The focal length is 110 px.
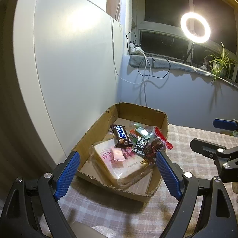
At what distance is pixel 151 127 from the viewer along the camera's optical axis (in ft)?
1.182

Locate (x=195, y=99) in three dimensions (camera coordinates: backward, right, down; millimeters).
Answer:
(-668, 548, -144)

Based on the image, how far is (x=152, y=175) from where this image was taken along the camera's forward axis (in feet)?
0.716

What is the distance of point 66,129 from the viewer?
0.772 feet

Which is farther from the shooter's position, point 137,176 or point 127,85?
point 127,85

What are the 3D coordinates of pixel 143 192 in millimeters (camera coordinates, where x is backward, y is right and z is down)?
(-190, 51, 148)

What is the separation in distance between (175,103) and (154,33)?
39.29 inches

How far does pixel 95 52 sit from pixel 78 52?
0.320 ft

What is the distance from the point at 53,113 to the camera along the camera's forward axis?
18.4 centimetres

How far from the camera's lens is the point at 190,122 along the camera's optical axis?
0.770 metres

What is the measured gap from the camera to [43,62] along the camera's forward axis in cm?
13.1

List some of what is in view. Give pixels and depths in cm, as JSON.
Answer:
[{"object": "cardboard box", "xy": [94, 131], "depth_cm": 27.4}, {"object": "chocolate bar", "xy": [121, 135], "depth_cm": 25.1}]

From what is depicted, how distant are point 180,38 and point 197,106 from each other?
96.4 cm

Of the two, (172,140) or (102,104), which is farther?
(102,104)

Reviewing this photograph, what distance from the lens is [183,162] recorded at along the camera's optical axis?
9.82 inches

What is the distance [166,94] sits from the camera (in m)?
0.716

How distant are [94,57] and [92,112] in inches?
7.11
